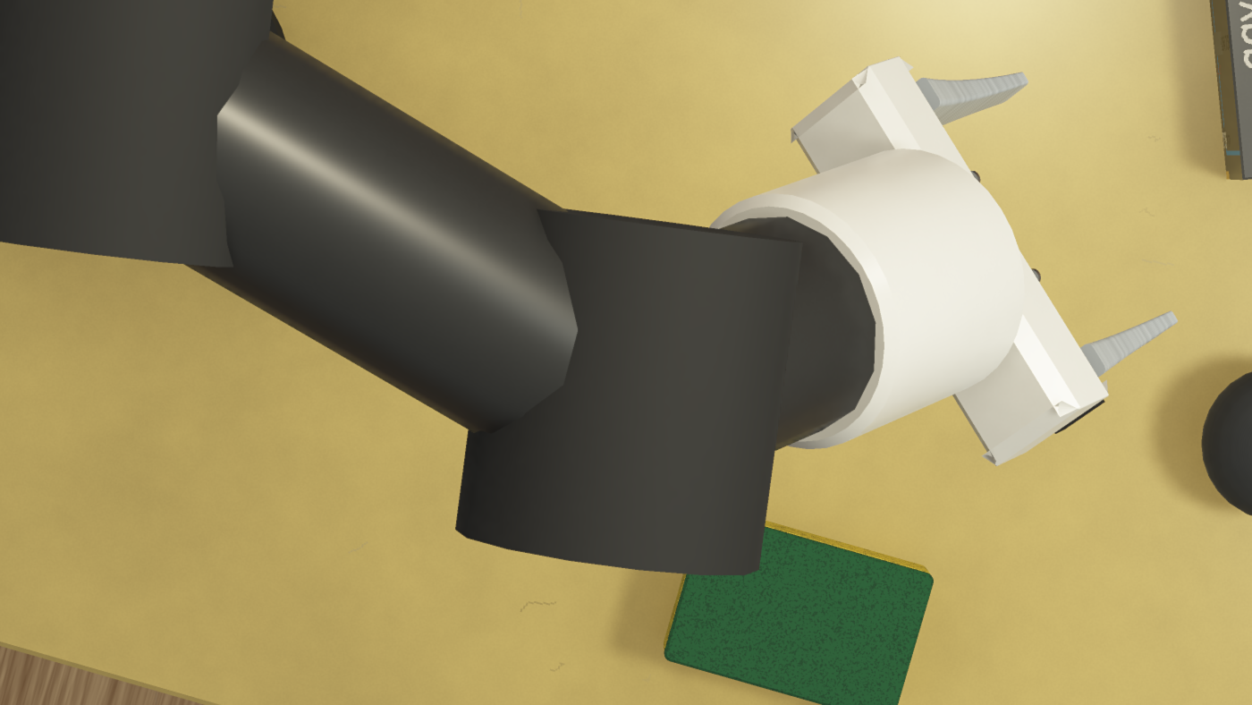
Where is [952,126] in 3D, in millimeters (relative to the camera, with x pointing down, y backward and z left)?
(-84, -1431, -121)

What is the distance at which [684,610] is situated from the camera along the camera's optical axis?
1.407m

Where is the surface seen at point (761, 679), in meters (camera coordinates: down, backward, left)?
(0.120, -1.408, -0.050)

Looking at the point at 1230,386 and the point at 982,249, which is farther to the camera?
the point at 1230,386

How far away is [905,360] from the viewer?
1.054m

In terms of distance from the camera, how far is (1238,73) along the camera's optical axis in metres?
1.391

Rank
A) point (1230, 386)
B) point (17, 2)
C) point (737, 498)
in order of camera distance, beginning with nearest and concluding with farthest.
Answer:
point (17, 2)
point (737, 498)
point (1230, 386)

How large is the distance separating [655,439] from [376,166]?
3.89 inches

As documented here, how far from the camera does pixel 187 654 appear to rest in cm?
144.2

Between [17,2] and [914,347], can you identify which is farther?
[914,347]

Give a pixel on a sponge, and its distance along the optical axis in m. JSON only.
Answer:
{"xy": [806, 620], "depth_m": 1.407}

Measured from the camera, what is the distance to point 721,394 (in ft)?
3.230

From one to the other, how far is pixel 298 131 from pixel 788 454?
0.509 m

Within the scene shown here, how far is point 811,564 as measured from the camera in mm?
1406

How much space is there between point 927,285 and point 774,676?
37.6 cm

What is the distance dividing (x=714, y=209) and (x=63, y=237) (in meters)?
0.528

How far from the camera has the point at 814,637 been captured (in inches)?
55.42

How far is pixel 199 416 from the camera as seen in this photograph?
143.7cm
